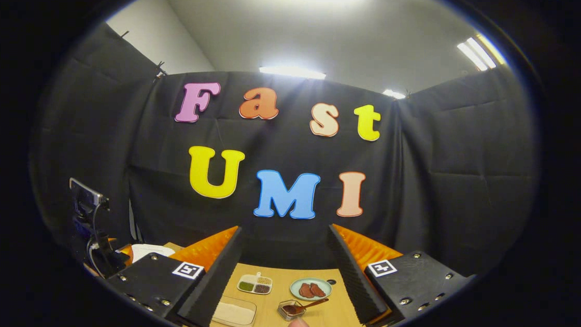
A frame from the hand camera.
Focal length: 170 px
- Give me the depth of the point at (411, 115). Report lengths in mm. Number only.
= 856
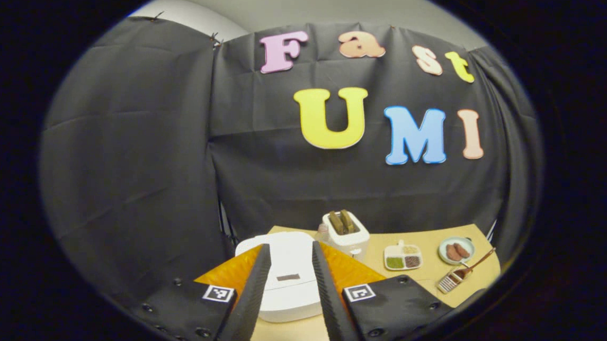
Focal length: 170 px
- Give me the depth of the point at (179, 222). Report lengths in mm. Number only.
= 641
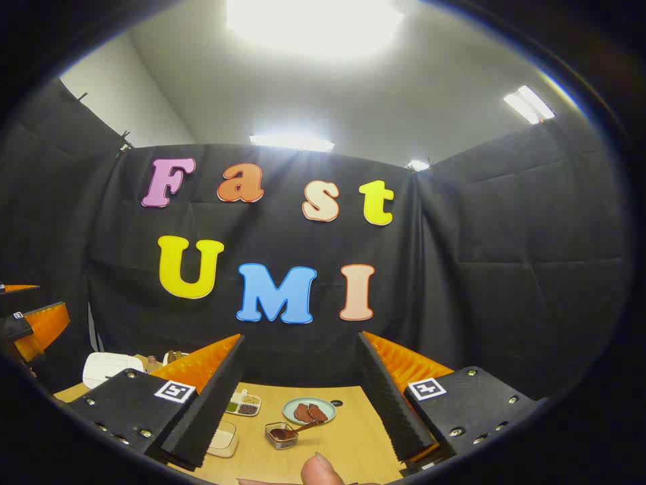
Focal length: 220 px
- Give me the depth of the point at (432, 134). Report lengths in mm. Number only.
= 2370
